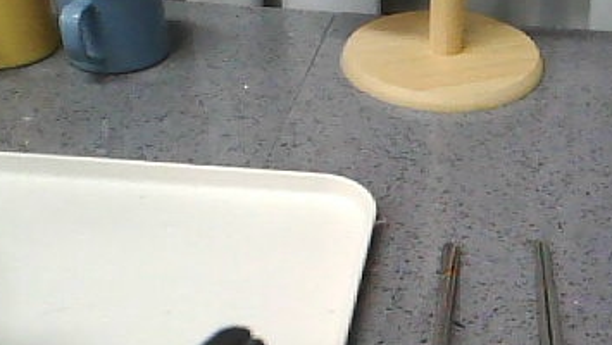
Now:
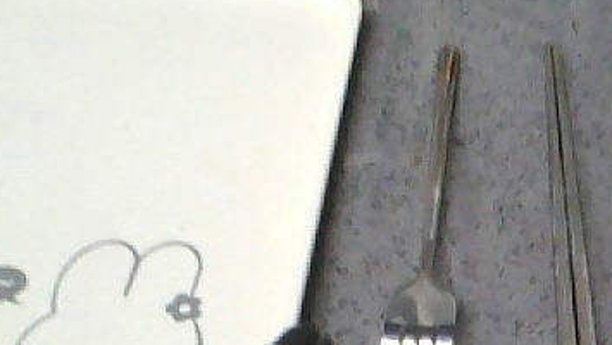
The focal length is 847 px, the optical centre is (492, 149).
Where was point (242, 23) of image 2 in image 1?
[271, 223]
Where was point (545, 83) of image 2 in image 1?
[535, 274]
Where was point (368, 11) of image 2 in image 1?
[381, 214]
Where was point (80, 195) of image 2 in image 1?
out of view
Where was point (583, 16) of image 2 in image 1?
[568, 217]
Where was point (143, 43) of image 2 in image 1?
[186, 241]
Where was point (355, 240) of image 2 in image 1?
out of view
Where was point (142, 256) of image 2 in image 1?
out of view
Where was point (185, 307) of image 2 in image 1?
out of view
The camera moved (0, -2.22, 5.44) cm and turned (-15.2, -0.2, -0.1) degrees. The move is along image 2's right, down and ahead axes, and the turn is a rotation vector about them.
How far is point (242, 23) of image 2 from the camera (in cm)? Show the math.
Match in image 1: (271, 223)
Lens distortion: small
Corrected for the turn = (271, 223) rotated by (15.2, 0.2, 0.1) degrees = (272, -4)
Disparity in x = 272 − 242 = 30 px
Pixels from centre = 272 − 492 = -220 px
Depth = (focal length × move right − pixels from centre × move ahead) / disparity = (847 × 0 − (-220) × 5.44) / 30 = (0 − (-1196.8)) / 30 = 1196.8 / 30 = 39.9 cm
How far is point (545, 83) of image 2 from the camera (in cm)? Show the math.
Match in image 1: (535, 274)
Lens distortion: small
Corrected for the turn = (535, 274) rotated by (15.2, 0.2, 0.1) degrees = (538, 48)
Disparity in y = 48 − 83 = -35 px
Pixels from centre = 48 − 149 = -101 px
Depth = (focal length × move down − pixels from centre × move ahead) / disparity = (847 × (-2.22) − (-101) × 5.44) / (-35) = (-1880.34 − (-549.44)) / (-35) = -1330.9 / (-35) = 38.0 cm
